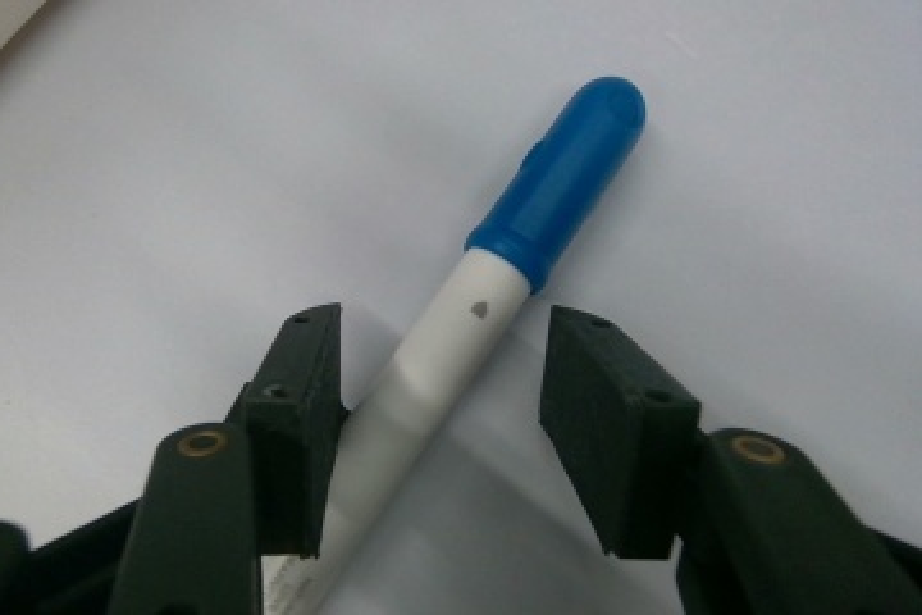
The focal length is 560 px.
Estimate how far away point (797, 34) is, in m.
0.127
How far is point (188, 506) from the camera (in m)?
0.055
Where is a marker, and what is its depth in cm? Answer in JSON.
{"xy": [518, 239], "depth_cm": 10.8}
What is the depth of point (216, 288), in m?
0.121
